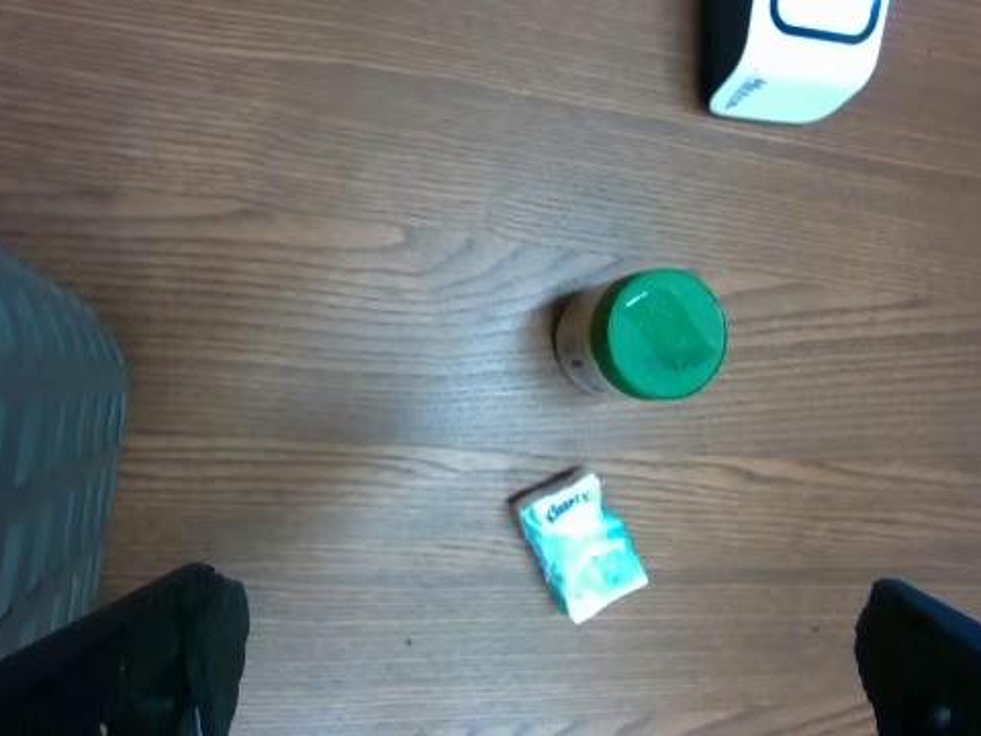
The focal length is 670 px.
### Check whether the width of the jar at <644, 326> is under 99 millimeters.
Yep

### Check the length of the jar at <644, 326>. [millimeters] Reply in plain English.
It measures roughly 93 millimeters.

### What is the depth value of the jar at <644, 326> (millimeters)? Reply in plain English.
Maybe 321 millimeters.

